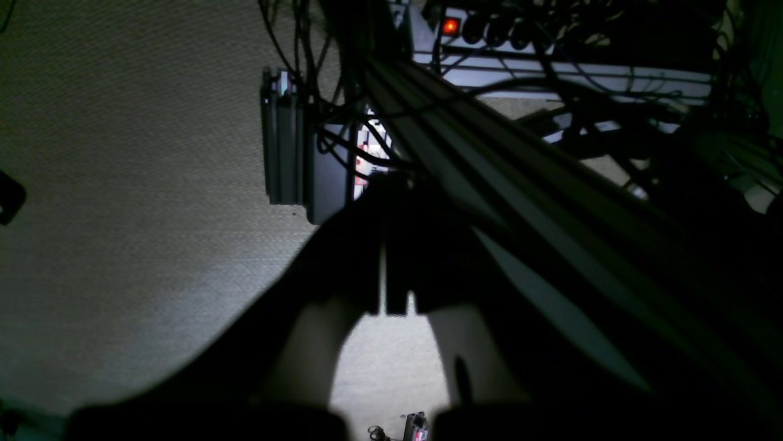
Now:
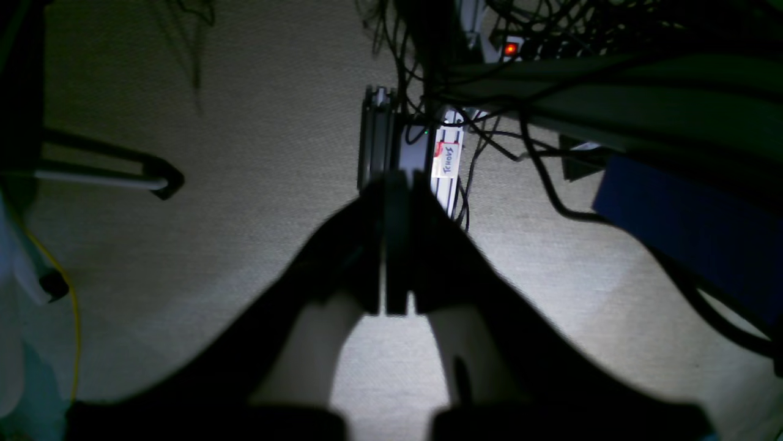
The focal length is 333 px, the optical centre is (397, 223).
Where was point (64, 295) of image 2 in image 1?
out of view
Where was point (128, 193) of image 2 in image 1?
out of view
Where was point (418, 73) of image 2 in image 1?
[333, 52]
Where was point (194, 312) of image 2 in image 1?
[79, 336]
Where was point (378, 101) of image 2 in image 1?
[281, 90]
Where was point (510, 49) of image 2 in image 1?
[450, 27]
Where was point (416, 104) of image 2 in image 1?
[331, 93]
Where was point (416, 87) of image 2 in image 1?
[331, 71]
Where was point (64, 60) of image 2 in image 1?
out of view
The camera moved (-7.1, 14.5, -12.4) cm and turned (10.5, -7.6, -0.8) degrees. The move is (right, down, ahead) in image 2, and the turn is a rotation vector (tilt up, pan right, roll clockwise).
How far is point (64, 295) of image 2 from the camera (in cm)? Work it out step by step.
In image 1: out of view, so can't triangulate
Estimated depth ≈ 80.9 cm
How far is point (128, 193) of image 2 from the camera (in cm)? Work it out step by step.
In image 1: out of view, so can't triangulate
Estimated depth ≈ 74.2 cm
